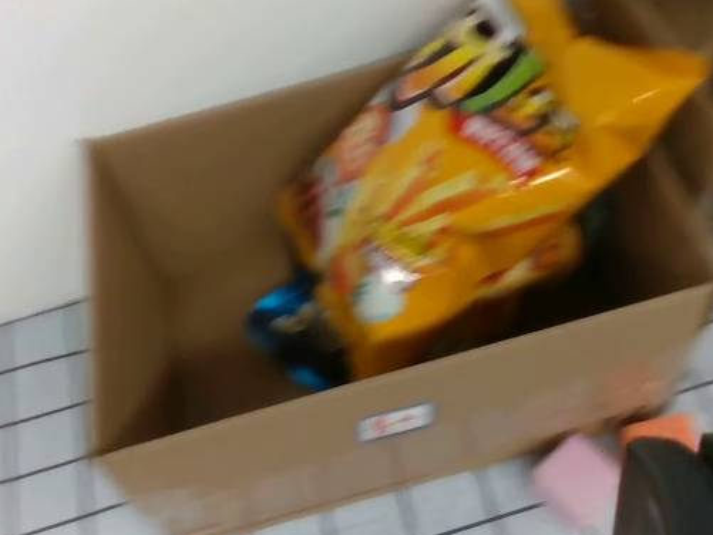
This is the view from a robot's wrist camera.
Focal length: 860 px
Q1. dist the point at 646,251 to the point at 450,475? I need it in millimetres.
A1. 178 mm

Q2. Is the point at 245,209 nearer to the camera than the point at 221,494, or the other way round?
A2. The point at 221,494

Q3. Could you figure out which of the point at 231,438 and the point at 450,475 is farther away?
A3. The point at 450,475

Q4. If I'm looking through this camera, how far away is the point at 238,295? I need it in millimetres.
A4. 602 mm

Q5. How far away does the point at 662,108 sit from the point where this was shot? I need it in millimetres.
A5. 424 mm

